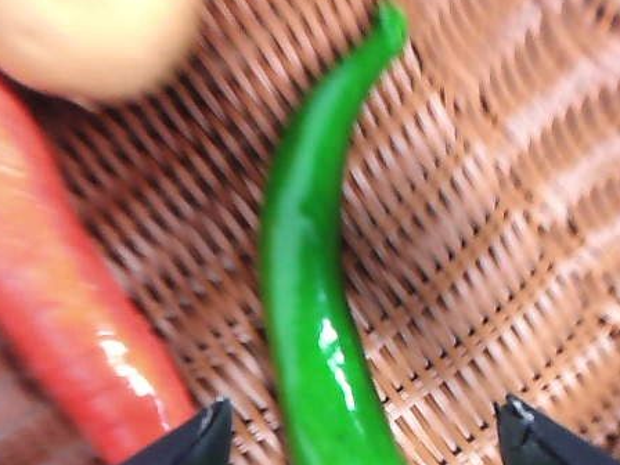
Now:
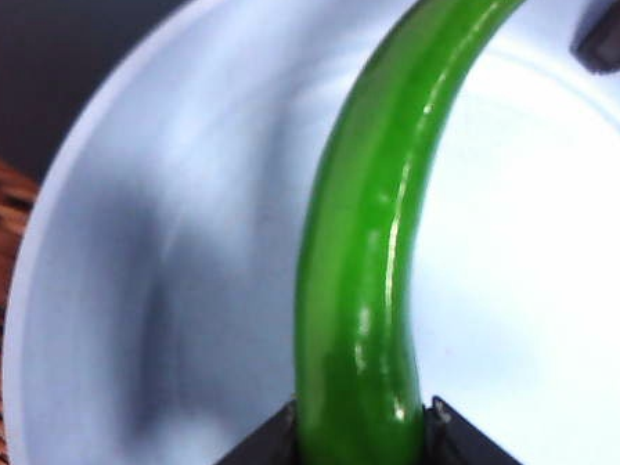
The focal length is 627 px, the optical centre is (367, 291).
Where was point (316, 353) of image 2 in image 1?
moved
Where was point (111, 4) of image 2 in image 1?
out of view
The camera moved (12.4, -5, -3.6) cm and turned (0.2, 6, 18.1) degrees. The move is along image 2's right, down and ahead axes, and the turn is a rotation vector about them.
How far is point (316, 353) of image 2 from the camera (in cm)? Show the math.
Match in image 1: it moved, so can't triangulate
Depth ≈ 11.8 cm
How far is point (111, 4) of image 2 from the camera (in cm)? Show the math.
Match in image 1: out of view, so can't triangulate
Depth ≈ 23.7 cm
